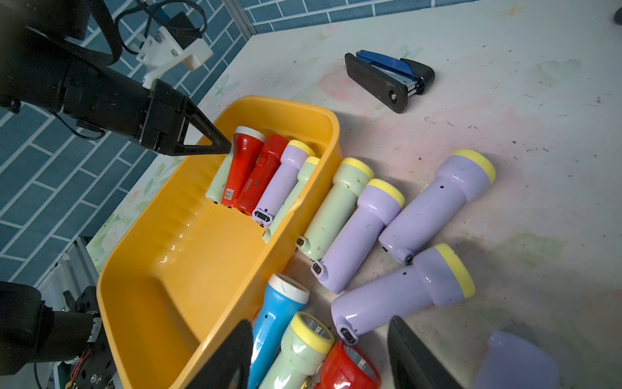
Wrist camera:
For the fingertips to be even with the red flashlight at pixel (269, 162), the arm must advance 25.5 cm.
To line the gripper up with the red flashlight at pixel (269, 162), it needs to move 6.9 cm left.
